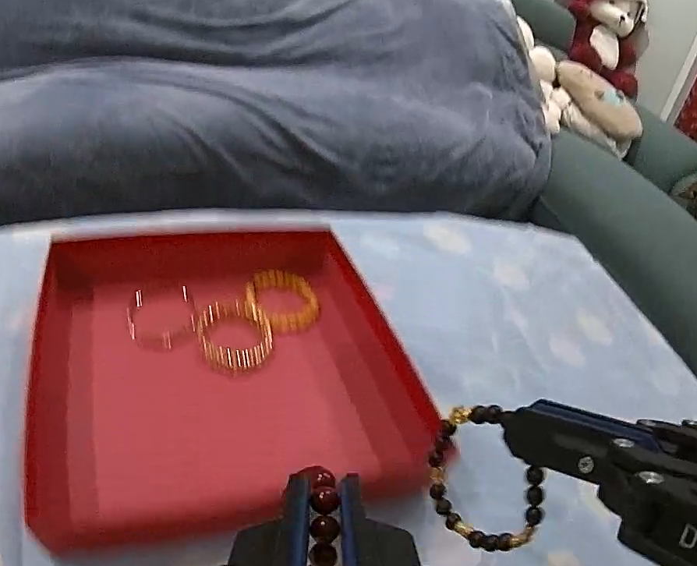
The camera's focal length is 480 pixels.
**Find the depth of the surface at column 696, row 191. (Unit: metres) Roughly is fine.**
about 1.71 metres

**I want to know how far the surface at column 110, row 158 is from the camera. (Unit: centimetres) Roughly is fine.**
about 76 centimetres

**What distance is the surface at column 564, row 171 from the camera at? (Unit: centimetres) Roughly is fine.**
about 121 centimetres

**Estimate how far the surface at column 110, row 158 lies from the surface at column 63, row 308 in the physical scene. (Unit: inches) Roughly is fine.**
about 21 inches

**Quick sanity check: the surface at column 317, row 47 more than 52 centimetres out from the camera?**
yep

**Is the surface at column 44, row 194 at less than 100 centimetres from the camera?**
yep

